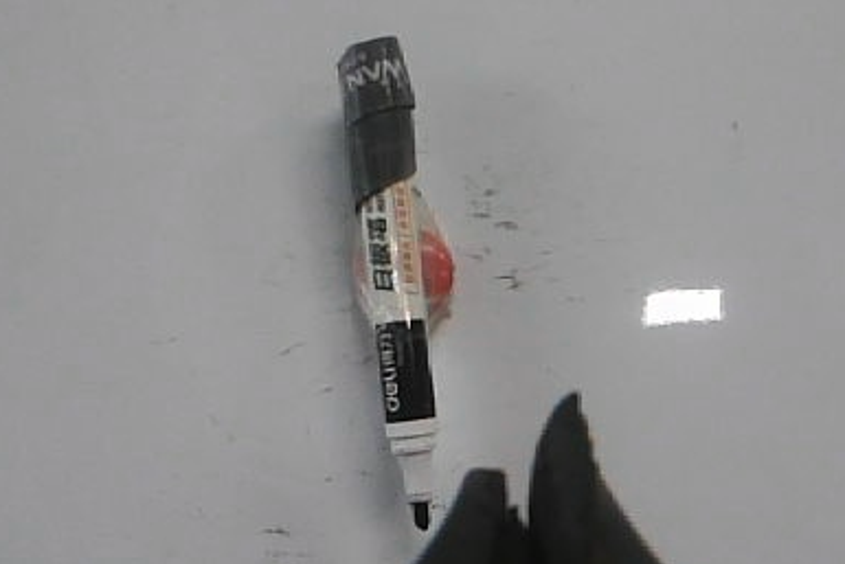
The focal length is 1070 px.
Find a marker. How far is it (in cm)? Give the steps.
Pixel: (376, 93)
Edge pixels: (372, 41), (411, 509)
Size in pixels = sqrt((411 - 372)**2 + (509 - 41)**2) = 470 px
Actual size ~ 13.5 cm
Distance = focal length * actual size / size in pixels = 1070 * 13.5 / 470 = 30.7 cm
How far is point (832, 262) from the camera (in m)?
0.324
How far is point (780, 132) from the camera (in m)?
0.328
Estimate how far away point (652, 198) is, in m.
0.328
